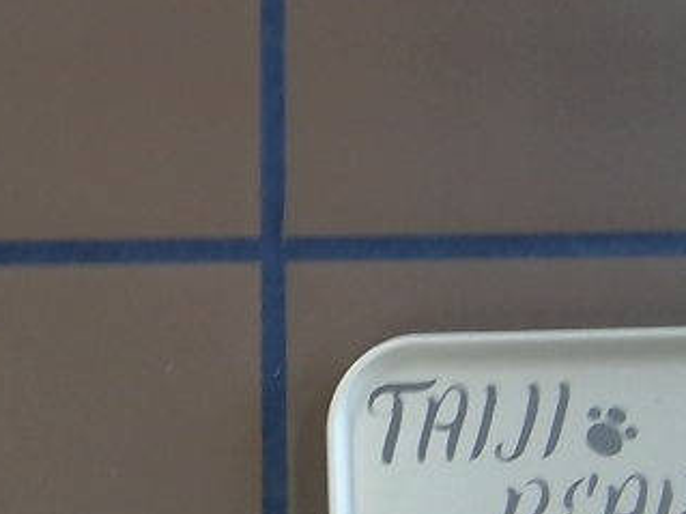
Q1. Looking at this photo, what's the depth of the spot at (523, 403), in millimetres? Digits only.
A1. 399

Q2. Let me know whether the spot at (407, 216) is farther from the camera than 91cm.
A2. no

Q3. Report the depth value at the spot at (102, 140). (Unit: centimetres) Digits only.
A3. 38.7

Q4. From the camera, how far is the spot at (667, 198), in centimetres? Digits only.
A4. 41.7

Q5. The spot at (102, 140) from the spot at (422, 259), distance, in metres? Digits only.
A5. 0.134

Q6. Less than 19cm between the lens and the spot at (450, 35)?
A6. no

